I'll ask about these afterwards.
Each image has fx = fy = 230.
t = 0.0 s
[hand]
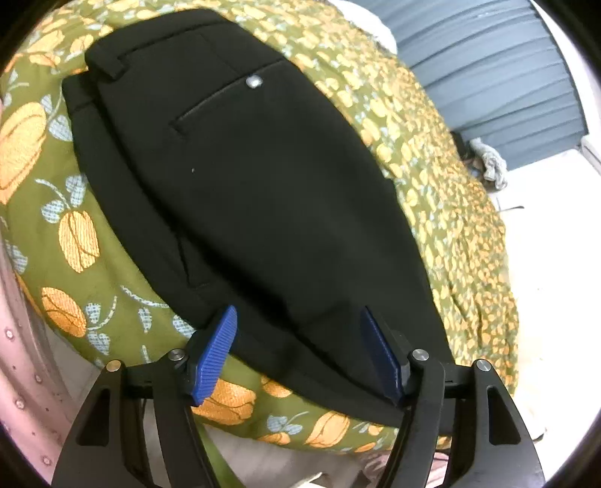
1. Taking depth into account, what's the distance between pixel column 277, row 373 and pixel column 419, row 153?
56.2 cm.
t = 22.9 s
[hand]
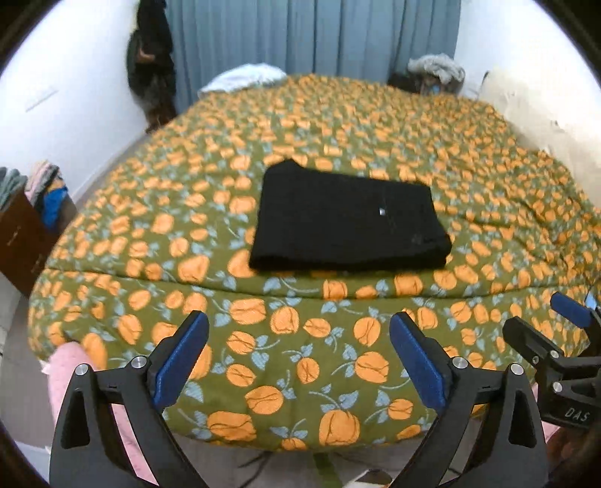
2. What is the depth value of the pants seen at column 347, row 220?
34.4 cm.
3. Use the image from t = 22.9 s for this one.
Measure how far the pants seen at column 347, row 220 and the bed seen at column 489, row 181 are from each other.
60.0 cm.
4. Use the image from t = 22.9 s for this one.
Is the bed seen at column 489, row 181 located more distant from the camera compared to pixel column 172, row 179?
Yep.
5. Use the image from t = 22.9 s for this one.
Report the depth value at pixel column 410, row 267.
30.9 cm.
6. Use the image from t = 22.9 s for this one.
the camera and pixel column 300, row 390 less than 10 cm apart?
Nope.
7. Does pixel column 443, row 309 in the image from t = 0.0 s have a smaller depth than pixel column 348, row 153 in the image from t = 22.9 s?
Yep.
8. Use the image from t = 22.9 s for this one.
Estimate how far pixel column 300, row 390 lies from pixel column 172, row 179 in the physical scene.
48.6 cm.
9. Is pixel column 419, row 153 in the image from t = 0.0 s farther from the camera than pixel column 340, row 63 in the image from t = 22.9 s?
Nope.
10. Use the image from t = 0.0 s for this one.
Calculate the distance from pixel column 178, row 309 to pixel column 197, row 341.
3.4 cm.
